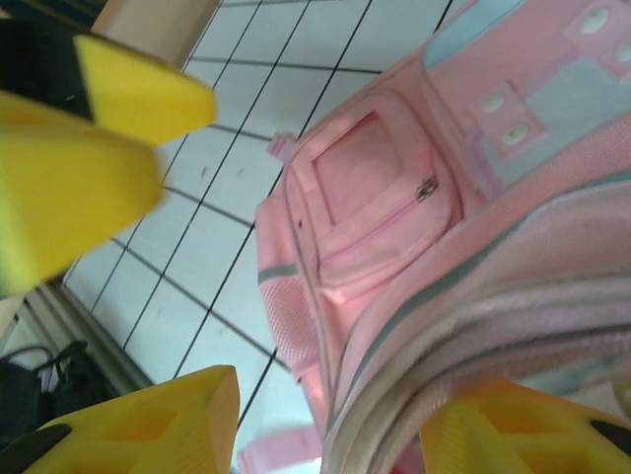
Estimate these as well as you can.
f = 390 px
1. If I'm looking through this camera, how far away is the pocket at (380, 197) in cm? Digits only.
27.6
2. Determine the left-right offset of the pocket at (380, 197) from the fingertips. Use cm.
4.3 right
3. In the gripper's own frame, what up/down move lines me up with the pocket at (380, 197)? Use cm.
2.4 down
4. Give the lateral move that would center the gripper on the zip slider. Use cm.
6.9 right
